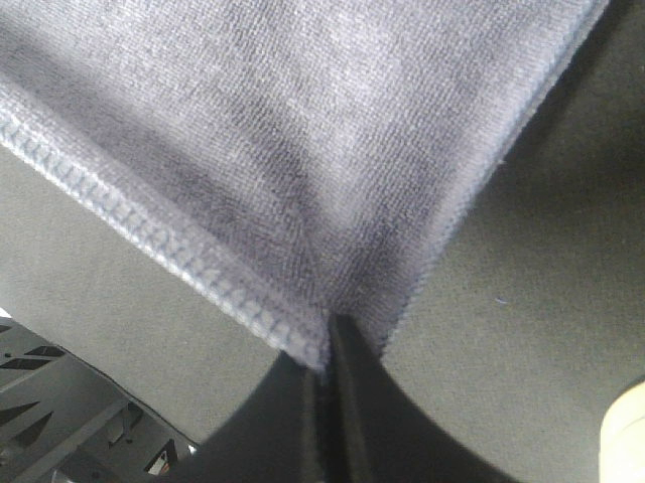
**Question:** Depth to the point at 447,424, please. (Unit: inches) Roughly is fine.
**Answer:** 9in

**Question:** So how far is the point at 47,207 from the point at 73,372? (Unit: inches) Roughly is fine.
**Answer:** 11in

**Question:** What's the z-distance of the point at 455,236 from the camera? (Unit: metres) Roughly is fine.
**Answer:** 0.18m

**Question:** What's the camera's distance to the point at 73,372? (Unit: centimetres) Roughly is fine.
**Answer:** 47cm

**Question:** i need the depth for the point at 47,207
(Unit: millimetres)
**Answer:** 252mm

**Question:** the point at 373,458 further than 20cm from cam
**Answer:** No

